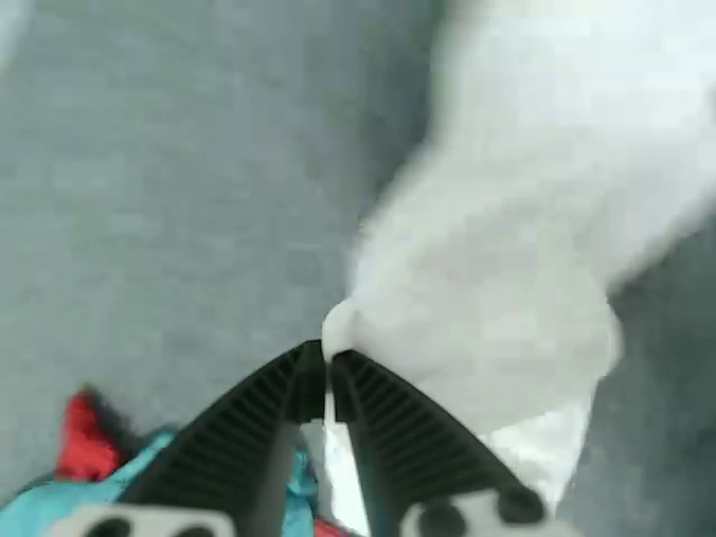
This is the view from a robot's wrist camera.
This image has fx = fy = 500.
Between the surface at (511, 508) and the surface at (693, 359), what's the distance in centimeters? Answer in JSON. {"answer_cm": 18.3}
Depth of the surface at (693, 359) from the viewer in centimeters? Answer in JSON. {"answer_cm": 21.4}
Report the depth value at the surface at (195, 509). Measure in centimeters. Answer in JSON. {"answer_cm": 8.0}
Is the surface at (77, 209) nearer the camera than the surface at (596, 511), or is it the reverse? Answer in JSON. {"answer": "surface at (596, 511)"}
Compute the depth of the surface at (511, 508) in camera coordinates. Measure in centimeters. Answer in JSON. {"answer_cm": 7.5}
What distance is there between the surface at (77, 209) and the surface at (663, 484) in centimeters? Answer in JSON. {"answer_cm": 34.4}
